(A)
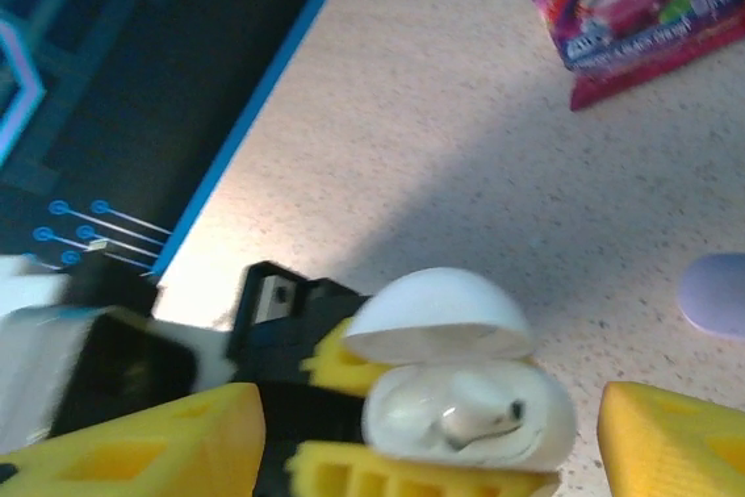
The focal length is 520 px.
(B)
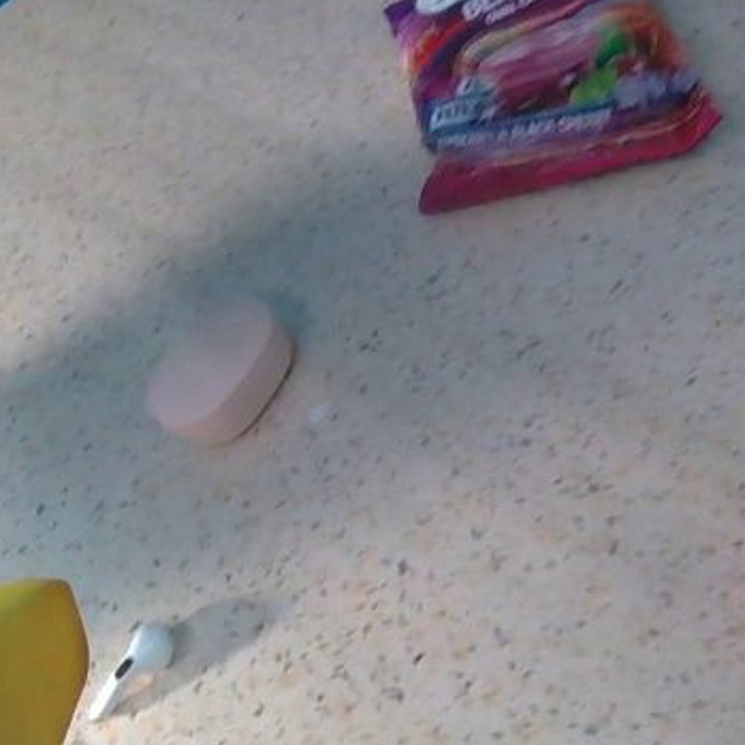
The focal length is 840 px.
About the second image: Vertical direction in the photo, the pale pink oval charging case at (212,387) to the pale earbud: down.
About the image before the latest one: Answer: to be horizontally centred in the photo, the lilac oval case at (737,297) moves left.
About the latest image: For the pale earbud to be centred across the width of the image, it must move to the right.
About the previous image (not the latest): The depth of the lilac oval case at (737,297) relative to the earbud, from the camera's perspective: farther.
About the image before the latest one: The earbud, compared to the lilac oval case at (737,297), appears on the left side in the image.
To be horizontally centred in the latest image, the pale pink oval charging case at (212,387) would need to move right.
